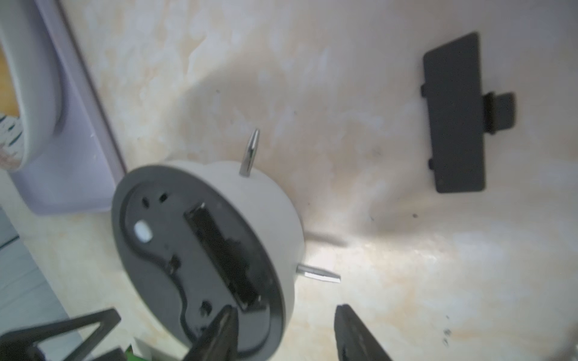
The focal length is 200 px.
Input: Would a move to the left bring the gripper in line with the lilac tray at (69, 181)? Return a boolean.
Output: True
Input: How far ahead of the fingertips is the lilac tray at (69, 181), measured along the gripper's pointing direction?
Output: About 158 mm.
